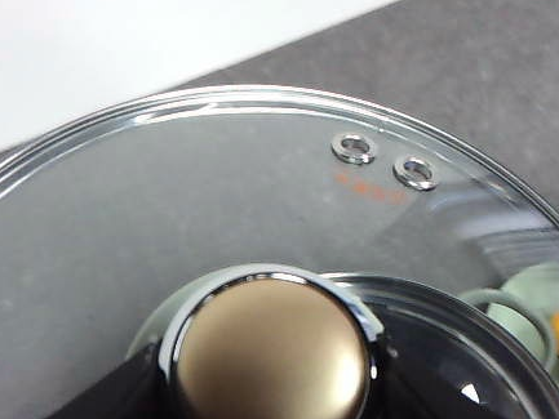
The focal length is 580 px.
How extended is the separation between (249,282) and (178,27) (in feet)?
2.155

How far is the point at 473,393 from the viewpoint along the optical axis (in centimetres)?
22.3

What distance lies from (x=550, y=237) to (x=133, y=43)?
0.607 m

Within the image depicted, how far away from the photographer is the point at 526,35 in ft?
2.658

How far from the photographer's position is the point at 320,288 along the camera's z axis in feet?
0.387

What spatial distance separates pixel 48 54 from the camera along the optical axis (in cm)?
65.4

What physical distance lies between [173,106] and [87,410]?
0.428ft

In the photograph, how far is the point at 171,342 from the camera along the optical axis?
0.111 metres

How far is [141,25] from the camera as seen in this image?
691 mm

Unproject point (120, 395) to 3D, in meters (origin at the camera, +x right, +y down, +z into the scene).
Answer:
(-0.027, 0.032, 0.099)

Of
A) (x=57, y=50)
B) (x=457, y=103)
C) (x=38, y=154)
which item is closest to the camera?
(x=38, y=154)

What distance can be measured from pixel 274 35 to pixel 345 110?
627 mm

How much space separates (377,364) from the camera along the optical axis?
11.5 cm

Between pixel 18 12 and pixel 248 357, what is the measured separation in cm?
61.4

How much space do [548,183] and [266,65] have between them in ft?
1.271

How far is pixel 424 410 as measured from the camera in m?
0.094

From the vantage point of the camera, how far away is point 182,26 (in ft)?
2.364

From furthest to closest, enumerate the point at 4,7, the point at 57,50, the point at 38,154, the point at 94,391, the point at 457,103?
the point at 457,103 → the point at 57,50 → the point at 4,7 → the point at 38,154 → the point at 94,391

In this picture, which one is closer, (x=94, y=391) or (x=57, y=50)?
(x=94, y=391)

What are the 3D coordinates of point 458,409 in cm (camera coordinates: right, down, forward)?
(2.9, 3.2, 9.4)

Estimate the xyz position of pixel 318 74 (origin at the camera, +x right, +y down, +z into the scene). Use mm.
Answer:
(51, -178, 783)

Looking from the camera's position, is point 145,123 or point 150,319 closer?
point 150,319
